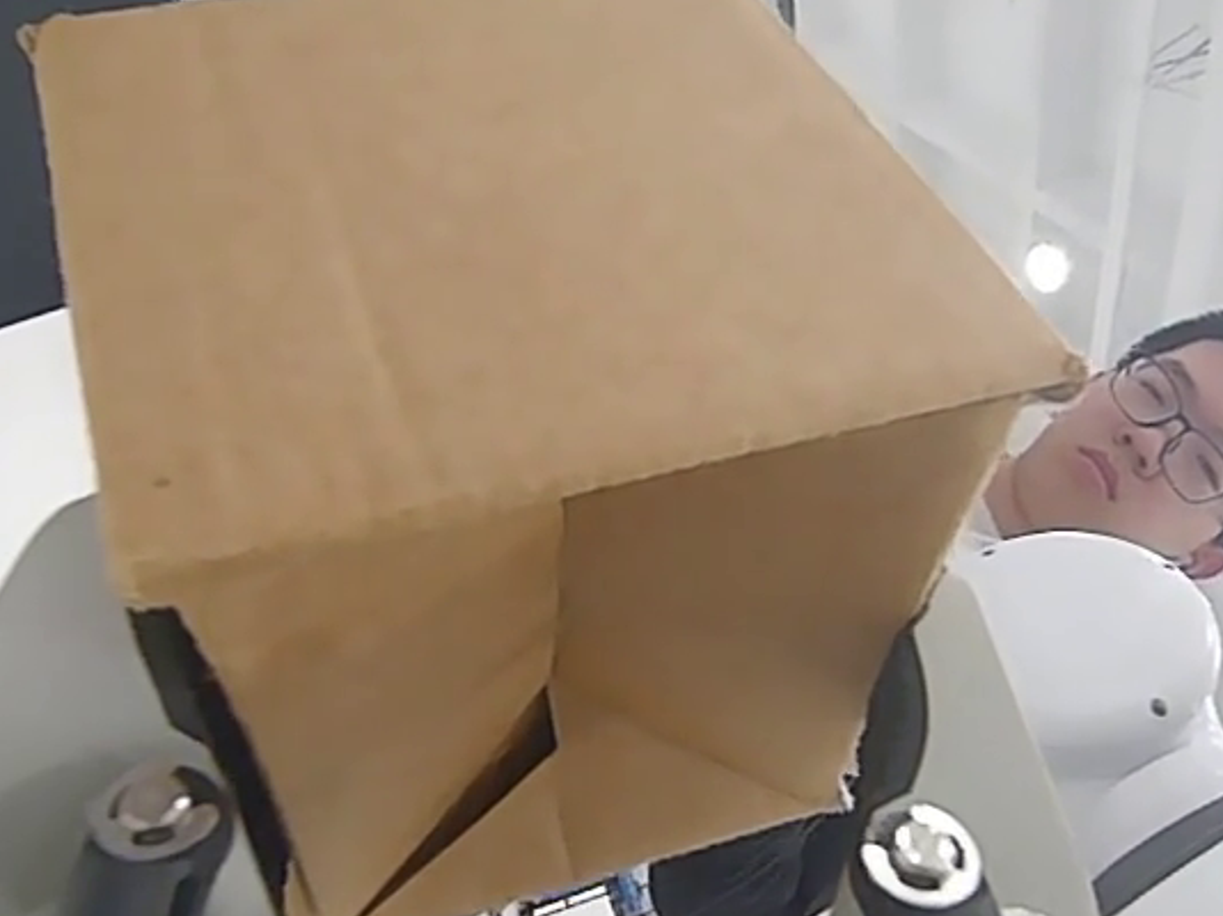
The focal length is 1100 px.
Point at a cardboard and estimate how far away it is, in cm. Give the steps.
Position in the image: (555, 397)
Edge pixels: (104, 517), (981, 250)
Span in the image = √((981 - 104)² + (517 - 250)²) = 917 px
Actual span ≈ 7.5 cm
Depth = focal length × actual span / span in the image = 1100 × 7.5 / 917 = 9.0 cm
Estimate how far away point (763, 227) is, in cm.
9.7
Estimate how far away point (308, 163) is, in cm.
9.8
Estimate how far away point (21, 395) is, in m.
2.807
